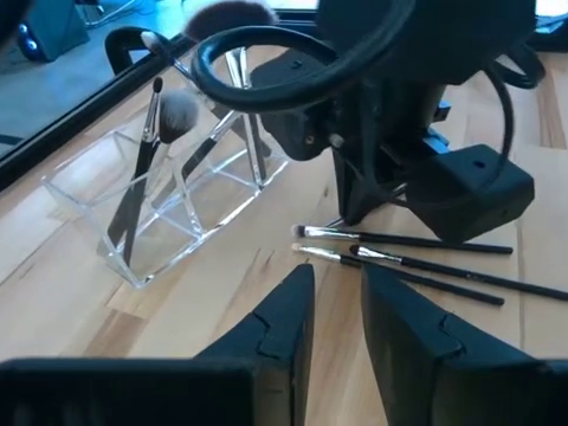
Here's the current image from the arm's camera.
Distance (pixel column 161, row 159, pixel column 139, row 354) (millimetres) = 119
Distance (pixel column 73, row 368, pixel column 524, row 225) (millimetres) = 303
Distance (pixel column 436, row 199, pixel column 518, row 226) (millimetres) = 137
pixel column 161, row 159 camera range (millimetres) = 237
pixel column 139, row 354 observed depth (millimetres) = 236
pixel column 518, row 226 distance from viewpoint (millimetres) = 268
